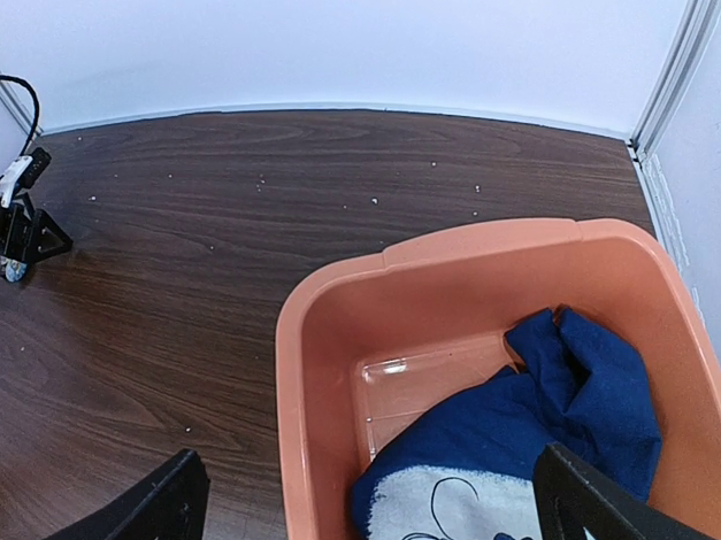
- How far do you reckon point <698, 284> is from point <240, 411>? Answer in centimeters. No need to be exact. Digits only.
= 51
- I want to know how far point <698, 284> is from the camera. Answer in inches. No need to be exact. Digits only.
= 13
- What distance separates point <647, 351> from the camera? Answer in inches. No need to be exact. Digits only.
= 9
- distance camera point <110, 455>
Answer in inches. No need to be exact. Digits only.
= 11
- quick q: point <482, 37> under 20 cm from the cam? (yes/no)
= No.
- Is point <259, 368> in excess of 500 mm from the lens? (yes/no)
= No.
